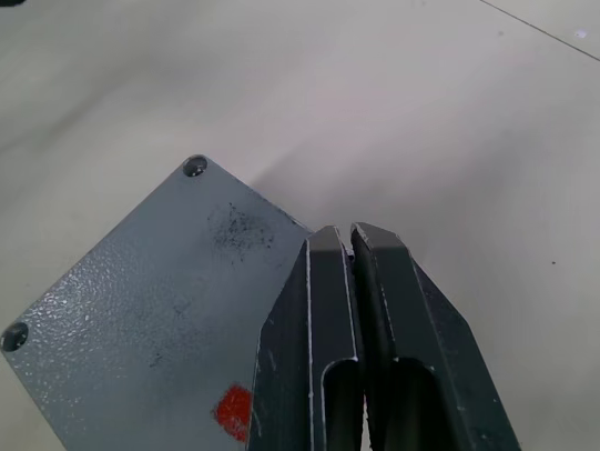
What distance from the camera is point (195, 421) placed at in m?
0.10

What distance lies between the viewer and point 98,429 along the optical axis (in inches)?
4.00

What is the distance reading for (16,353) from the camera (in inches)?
4.49

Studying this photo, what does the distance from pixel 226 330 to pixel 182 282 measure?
19mm

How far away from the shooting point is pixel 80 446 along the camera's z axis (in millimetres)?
100

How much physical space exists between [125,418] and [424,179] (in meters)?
0.13

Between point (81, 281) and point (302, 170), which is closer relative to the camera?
point (81, 281)

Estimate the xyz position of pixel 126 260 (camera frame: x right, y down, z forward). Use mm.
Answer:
(-48, 10, 123)

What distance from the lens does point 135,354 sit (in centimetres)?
10.8

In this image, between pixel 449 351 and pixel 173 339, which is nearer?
pixel 449 351

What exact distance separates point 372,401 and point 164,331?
2.48 inches

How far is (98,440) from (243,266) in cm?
5.2

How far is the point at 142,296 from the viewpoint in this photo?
116mm

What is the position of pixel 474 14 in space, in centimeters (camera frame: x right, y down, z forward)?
(8.6, -10.4, 20.8)

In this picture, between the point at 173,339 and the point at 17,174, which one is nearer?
the point at 173,339

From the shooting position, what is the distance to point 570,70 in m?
0.18

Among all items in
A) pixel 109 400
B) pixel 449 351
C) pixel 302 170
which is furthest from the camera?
pixel 302 170

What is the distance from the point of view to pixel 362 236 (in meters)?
0.10

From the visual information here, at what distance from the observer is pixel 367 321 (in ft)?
0.23

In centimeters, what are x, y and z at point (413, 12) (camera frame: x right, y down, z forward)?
(5.8, -11.0, 21.8)

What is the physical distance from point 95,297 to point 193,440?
47 millimetres

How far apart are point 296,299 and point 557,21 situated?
0.674 ft

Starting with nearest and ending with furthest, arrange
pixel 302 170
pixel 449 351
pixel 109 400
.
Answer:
pixel 449 351
pixel 109 400
pixel 302 170
